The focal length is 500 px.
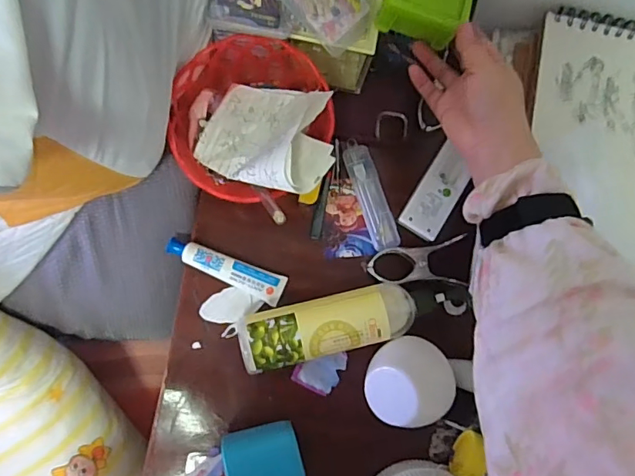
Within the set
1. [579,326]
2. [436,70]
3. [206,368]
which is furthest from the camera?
[206,368]

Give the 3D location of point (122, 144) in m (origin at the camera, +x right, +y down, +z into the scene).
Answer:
(-0.146, -0.070, 0.377)

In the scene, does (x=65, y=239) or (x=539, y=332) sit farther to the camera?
(x=65, y=239)

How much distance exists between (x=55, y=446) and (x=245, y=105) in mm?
462

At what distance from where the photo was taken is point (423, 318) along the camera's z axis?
0.51 m

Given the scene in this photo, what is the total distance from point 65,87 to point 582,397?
1.155ft

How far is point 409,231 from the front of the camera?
1.782 ft

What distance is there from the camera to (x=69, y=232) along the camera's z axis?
1.657 feet

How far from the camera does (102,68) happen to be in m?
0.30

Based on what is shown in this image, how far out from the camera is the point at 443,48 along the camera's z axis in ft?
1.55

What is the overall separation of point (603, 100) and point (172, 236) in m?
0.46

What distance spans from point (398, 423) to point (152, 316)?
335 mm

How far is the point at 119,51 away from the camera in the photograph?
12.06 inches

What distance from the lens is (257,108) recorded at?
0.49 metres

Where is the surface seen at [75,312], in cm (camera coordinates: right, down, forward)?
(-28.9, 8.9, 60.2)

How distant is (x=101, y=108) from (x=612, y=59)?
0.47 metres

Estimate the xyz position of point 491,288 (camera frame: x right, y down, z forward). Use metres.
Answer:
(0.123, 0.036, 0.346)

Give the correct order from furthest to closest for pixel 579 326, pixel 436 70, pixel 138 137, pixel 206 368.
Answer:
pixel 206 368, pixel 436 70, pixel 138 137, pixel 579 326

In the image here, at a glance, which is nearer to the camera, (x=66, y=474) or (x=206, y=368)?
(x=206, y=368)

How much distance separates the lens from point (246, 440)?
0.47 meters

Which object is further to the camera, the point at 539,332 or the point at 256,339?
the point at 256,339

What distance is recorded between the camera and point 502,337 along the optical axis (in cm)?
32.8

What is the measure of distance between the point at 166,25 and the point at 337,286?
1.005ft
